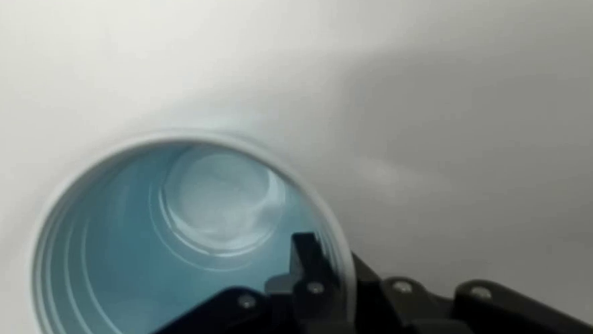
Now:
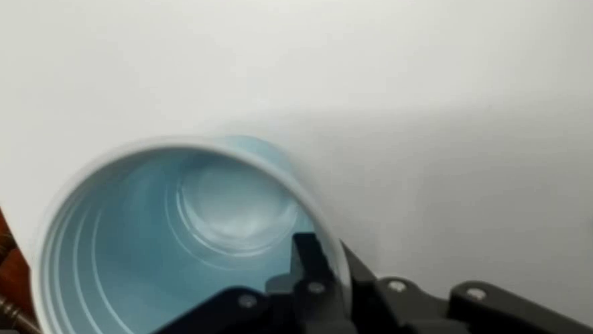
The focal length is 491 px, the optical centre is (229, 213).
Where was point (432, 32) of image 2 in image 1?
out of view
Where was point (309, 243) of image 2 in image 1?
on the gripper
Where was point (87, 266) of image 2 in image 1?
moved
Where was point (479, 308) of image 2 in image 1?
on the gripper
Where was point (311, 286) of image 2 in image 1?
on the gripper
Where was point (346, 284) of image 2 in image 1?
on the gripper
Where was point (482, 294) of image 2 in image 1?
on the gripper
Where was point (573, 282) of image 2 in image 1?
out of view
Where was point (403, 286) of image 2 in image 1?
on the gripper
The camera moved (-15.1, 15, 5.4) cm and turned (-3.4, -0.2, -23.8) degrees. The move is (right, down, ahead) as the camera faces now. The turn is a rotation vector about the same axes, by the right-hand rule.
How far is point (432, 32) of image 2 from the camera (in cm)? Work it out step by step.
Same point in image 1: out of view, so can't triangulate
Depth by eye ≈ 23.7 cm
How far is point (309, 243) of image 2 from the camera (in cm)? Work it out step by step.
Same point in image 1: it moves with the camera, so can't triangulate
Depth by eye ≈ 15.9 cm
